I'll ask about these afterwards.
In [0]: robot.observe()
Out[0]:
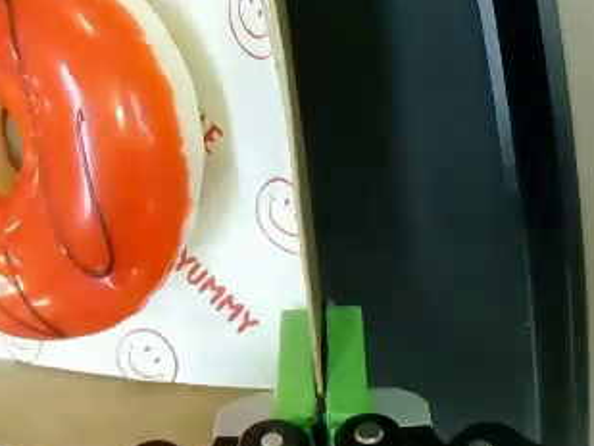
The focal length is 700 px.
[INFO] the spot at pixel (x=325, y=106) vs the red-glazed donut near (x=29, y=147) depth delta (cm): 5.8
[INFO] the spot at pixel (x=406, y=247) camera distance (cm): 19.5
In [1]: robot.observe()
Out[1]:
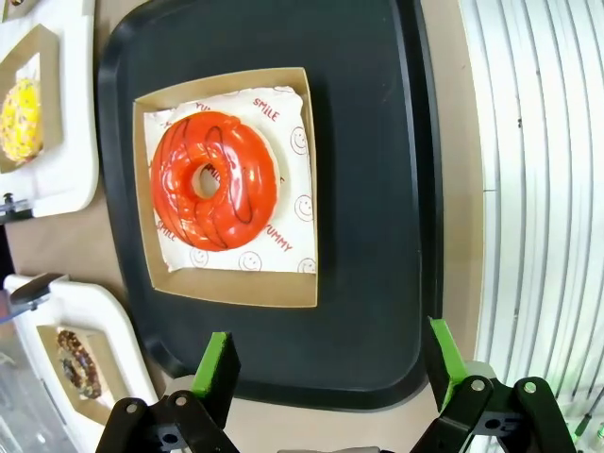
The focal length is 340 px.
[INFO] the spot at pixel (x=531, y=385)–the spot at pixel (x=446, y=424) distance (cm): 3.2
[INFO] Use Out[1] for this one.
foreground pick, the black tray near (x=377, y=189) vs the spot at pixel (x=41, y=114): black tray near (x=377, y=189)
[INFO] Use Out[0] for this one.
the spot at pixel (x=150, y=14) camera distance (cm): 13.3
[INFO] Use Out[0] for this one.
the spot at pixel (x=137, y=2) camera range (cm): 13.2
